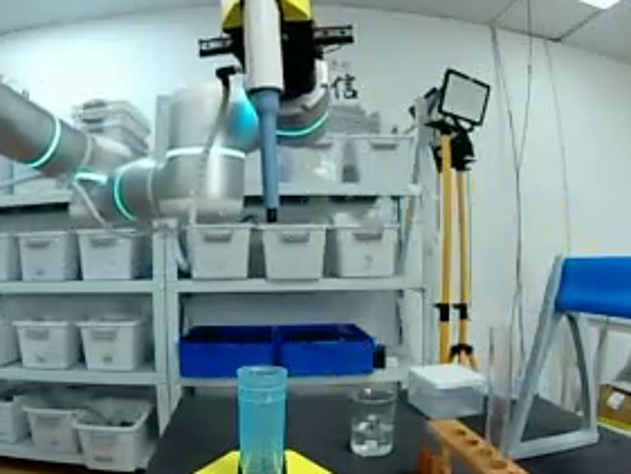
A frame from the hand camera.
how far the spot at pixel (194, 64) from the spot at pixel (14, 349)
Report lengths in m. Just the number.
1.87

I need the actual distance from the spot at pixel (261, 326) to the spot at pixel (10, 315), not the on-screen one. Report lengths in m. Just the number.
1.47

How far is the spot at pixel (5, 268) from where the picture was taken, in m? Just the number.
1.94

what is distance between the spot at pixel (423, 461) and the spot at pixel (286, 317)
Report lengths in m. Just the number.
2.17

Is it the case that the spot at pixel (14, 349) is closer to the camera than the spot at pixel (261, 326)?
yes

